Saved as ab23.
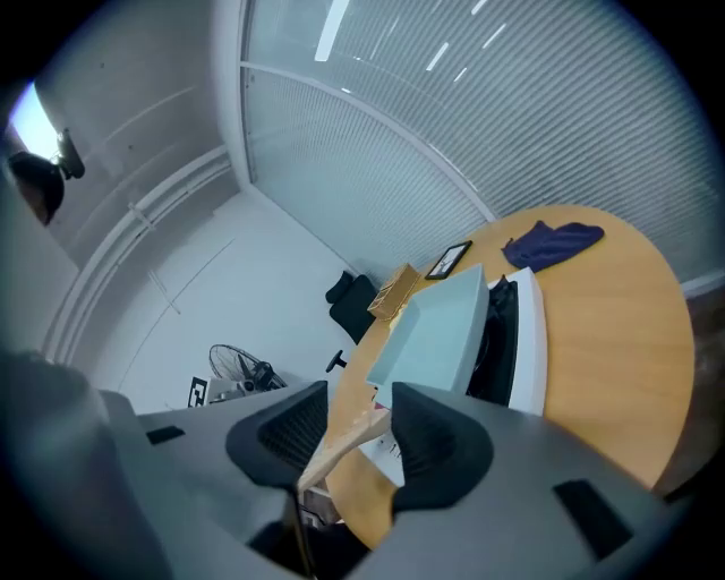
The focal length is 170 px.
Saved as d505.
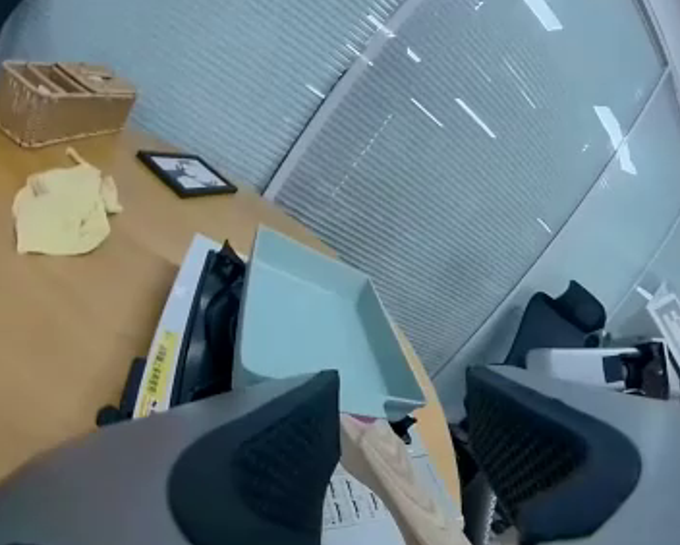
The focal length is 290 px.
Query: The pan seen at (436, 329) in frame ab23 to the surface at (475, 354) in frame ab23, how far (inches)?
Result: about 4.2 inches
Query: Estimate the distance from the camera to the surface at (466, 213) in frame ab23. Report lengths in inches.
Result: about 24.4 inches
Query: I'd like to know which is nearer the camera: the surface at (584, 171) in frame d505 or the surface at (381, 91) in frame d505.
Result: the surface at (381, 91) in frame d505
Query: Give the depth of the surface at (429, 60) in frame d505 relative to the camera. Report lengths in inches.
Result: about 26.3 inches
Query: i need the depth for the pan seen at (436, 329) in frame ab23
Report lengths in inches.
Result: about 10.6 inches
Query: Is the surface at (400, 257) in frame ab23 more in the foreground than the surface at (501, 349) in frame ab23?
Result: no
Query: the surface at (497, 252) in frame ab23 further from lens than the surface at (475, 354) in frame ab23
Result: yes
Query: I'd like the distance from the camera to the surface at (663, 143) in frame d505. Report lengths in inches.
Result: about 34.0 inches
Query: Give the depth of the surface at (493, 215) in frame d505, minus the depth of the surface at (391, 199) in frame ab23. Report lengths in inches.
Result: 7.1 inches
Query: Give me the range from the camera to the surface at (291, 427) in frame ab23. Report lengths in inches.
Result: about 2.4 inches
